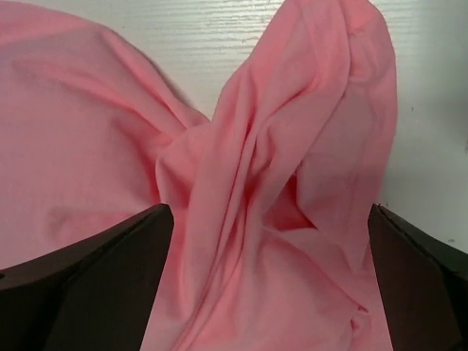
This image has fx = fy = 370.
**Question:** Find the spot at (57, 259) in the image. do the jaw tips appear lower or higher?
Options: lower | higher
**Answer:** higher

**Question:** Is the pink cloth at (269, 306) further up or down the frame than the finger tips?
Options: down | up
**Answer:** down

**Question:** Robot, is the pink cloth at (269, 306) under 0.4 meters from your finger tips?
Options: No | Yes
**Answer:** Yes

